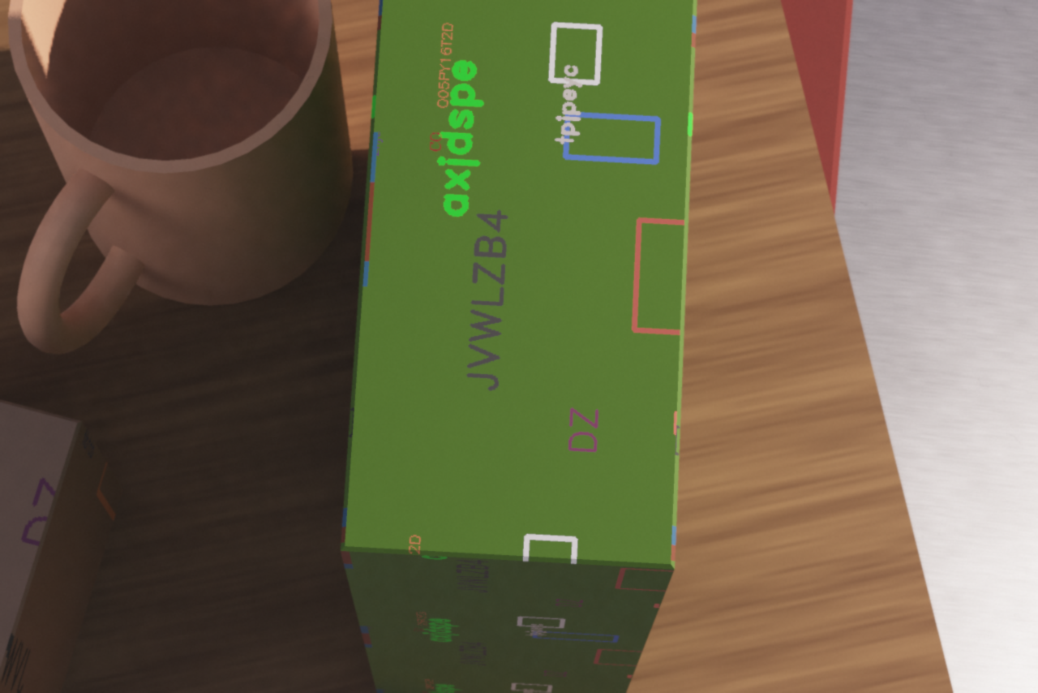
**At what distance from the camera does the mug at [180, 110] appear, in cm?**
76 centimetres.

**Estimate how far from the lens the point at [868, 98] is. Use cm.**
157 centimetres.

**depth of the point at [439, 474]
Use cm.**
53 centimetres.

